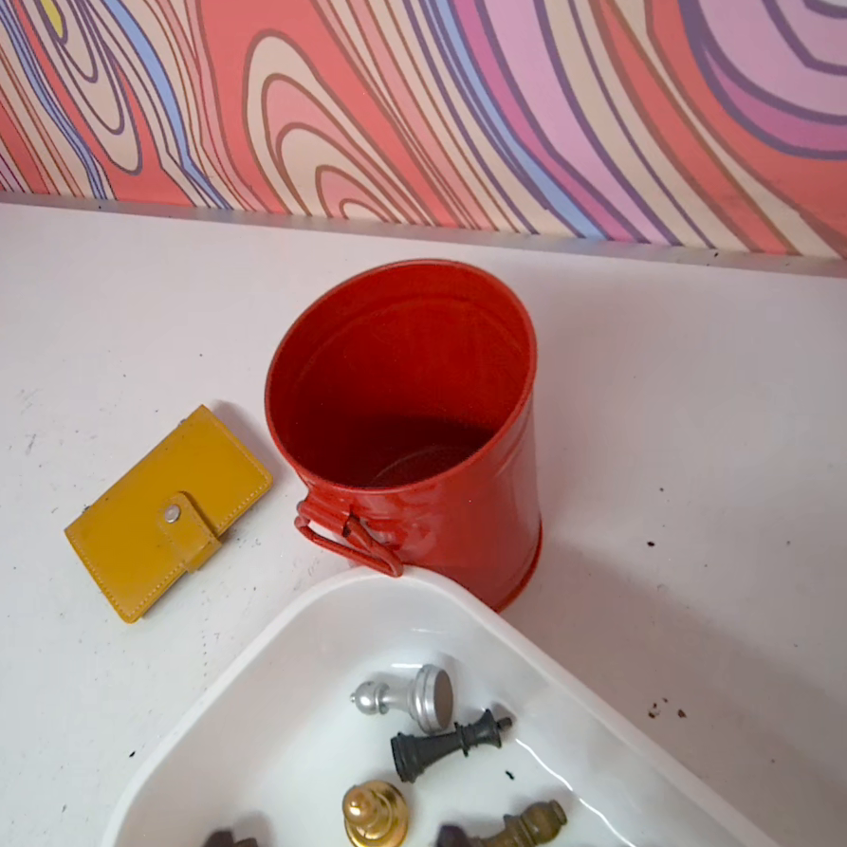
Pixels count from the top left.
> To get to the yellow wallet in this view, which way must the red cup slide, left or right?
left
> Which way in the image, up or down, should the robot move the yellow wallet to put it at the red cup?
up
> Hey, quick question: would the yellow wallet be too wide for the gripper if the fingers open to 20 centimetres? True or false?
false
